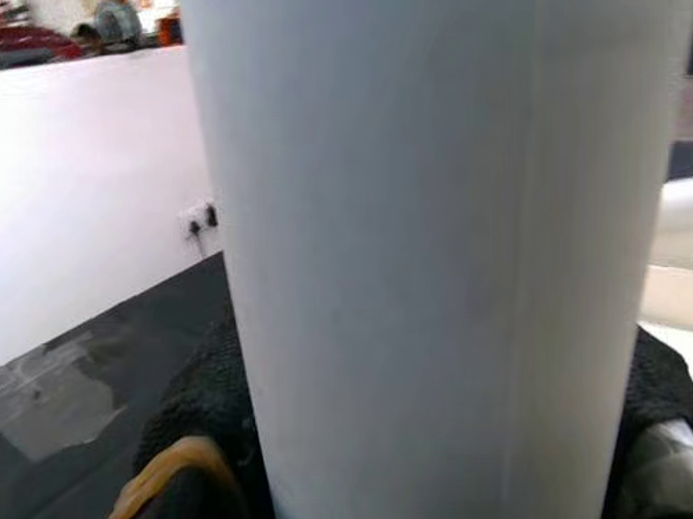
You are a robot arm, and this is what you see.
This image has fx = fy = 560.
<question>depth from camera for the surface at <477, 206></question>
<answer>2.1 inches</answer>
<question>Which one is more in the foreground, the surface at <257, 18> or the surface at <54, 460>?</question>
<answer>the surface at <257, 18></answer>
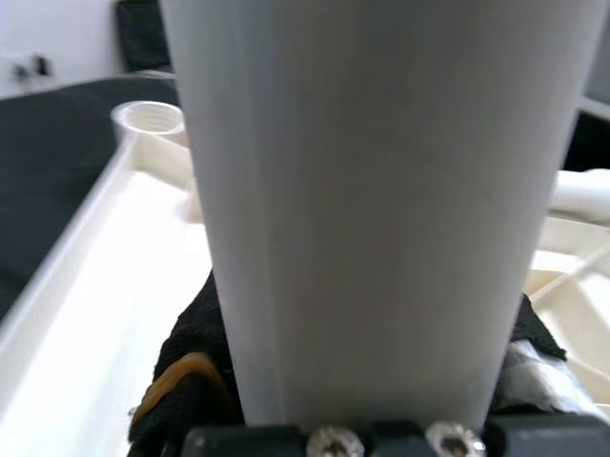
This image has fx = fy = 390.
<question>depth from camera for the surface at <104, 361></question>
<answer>6.9 inches</answer>
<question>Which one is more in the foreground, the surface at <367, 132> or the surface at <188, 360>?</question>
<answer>the surface at <367, 132></answer>
